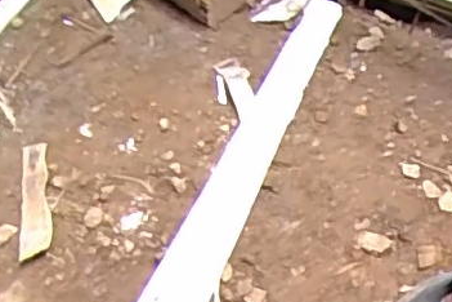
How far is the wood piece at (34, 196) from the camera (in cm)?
59.6
